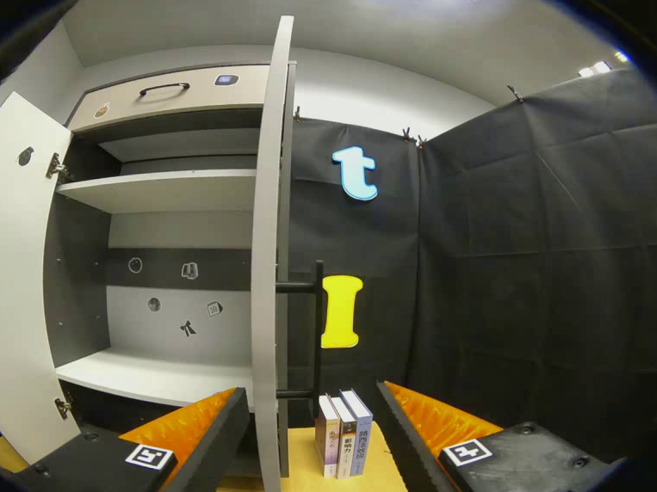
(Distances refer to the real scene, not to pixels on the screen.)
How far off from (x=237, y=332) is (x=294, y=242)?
0.462m

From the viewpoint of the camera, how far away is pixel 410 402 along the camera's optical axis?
110mm

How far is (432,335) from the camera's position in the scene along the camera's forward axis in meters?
1.091

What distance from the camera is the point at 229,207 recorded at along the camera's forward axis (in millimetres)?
684

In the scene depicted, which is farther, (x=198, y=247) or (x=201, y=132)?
(x=198, y=247)

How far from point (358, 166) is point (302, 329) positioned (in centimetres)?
81.1

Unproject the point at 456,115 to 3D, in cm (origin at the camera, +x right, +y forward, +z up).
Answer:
(94.1, 164.8, 107.9)

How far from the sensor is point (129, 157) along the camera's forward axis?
61.8 cm

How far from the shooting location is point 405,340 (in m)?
1.106

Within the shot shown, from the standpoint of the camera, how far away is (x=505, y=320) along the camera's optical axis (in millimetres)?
795

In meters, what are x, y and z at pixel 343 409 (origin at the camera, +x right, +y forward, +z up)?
(0.044, 0.533, -0.426)

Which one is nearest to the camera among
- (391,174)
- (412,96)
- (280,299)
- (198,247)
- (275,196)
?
(275,196)

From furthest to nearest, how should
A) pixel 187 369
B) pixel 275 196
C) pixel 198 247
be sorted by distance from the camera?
pixel 198 247 > pixel 187 369 > pixel 275 196

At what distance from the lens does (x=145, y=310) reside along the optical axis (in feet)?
2.042

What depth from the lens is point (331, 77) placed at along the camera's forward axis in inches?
53.10

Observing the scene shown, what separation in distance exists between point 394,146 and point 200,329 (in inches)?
49.76

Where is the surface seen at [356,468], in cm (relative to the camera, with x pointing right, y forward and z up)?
(8.4, 46.2, -60.6)

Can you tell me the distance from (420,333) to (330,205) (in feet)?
2.423

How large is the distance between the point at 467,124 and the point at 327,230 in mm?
873

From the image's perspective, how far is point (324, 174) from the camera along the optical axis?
1.123 metres

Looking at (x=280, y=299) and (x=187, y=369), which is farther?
(x=187, y=369)

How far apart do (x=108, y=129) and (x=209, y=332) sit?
25.19 inches

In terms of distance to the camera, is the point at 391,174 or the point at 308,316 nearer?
the point at 308,316
